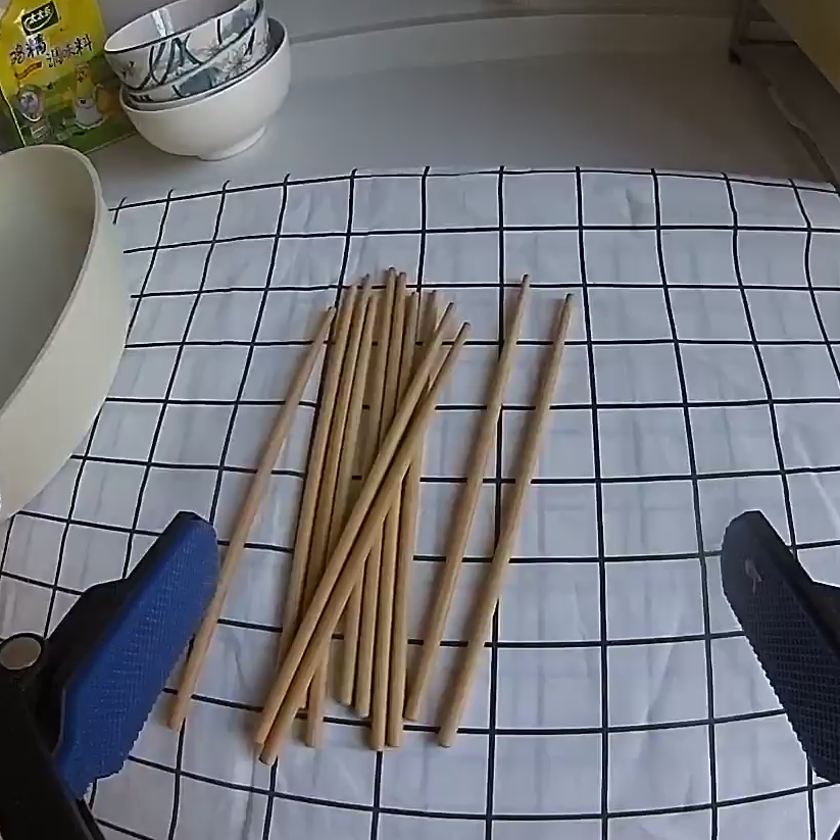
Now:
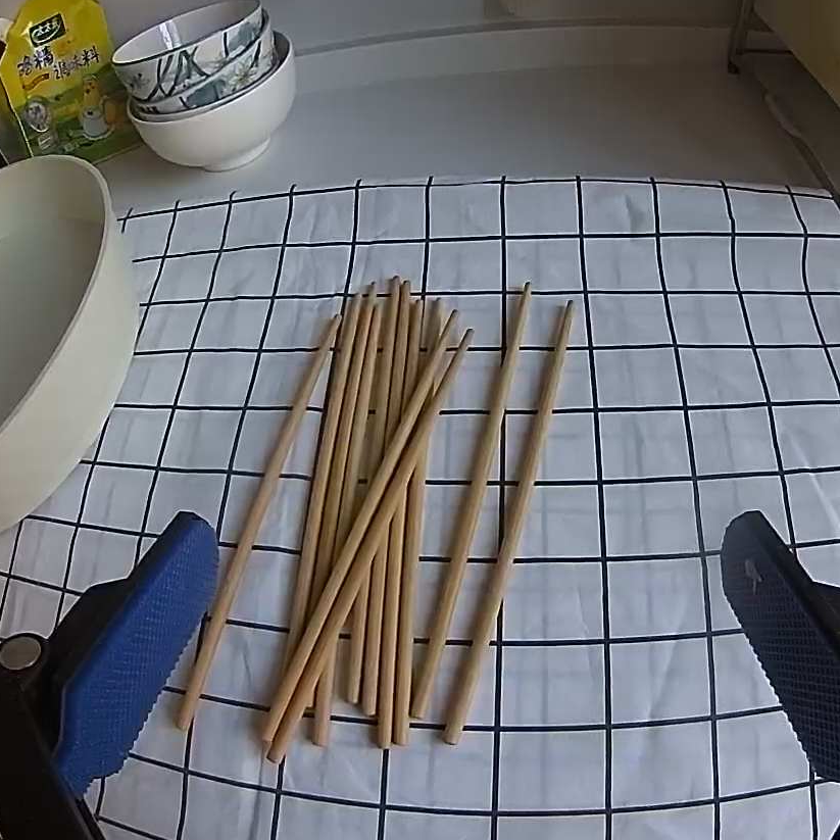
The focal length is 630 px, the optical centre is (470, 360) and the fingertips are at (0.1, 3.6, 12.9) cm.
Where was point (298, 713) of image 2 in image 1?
[291, 714]
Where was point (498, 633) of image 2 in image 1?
[494, 634]
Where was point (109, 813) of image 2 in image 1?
[102, 814]
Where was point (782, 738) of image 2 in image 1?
[781, 738]
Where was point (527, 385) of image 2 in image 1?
[524, 380]
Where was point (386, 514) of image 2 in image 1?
[380, 512]
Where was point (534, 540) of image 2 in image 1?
[531, 539]
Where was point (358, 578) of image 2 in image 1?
[352, 576]
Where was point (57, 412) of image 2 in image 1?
[48, 406]
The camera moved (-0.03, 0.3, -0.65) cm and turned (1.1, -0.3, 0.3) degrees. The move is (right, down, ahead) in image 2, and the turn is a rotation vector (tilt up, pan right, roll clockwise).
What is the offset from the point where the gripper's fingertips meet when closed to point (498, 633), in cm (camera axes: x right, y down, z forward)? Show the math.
Same point in image 1: (494, 634)
Lens distortion: large, but it has little effect on this depth
Without the rotation = (494, 634) rotated by (-1.1, 0.3, -0.3) degrees = (499, 648)
Disparity in y = 648 - 633 = 15 px
Pixels from centre = 648 - 360 = 288 px
Depth = (focal length * move down - pixels from centre * move ahead) / disparity = (630 * 0.3 - 288 * (-0.65)) / 15 = (189 - (-187.2)) / 15 = 376.2 / 15 = 25.1 cm
Right of the camera ~ 1.2 cm
Down from the camera ~ 11.7 cm
From the fingertips = (right, down, depth) - fingertips = (1.2, 11.7, 25.1) - (0.1, 3.6, 12.9) = (1.1, 8.1, 12.2) cm
Between the fingers? no
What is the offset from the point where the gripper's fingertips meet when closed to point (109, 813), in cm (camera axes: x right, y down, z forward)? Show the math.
Same point in image 1: (102, 814)
Lens distortion: too large to triangulate
Depth ~ 20.6 cm
Right of the camera ~ -17.4 cm
Down from the camera ~ 21.9 cm
From the fingertips = (right, down, depth) - fingertips = (-17.4, 21.9, 20.6) - (0.1, 3.6, 12.9) = (-17.5, 18.3, 7.7) cm
Between the fingers? no
